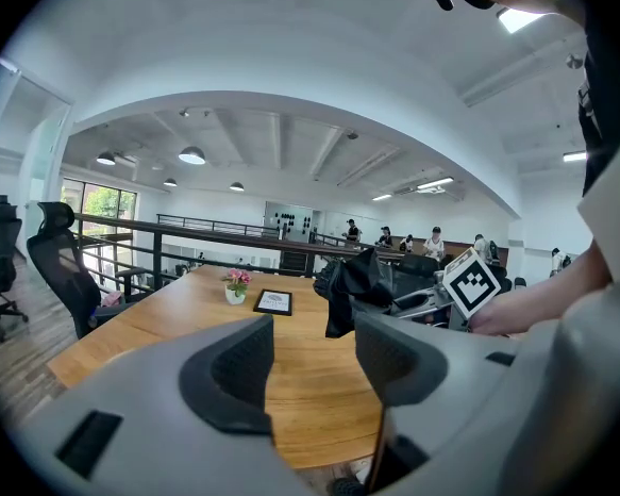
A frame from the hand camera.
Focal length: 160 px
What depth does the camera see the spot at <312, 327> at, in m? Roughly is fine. Depth: 0.55 metres.
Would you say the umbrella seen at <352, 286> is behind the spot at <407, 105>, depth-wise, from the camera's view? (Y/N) N.
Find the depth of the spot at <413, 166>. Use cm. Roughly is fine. Roughly 381 centimetres.
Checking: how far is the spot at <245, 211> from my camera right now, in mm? 5741 millimetres from the camera.
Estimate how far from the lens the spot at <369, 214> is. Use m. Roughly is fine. It's 6.05 metres away.
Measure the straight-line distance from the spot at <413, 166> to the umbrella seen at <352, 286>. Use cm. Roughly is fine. 519 centimetres
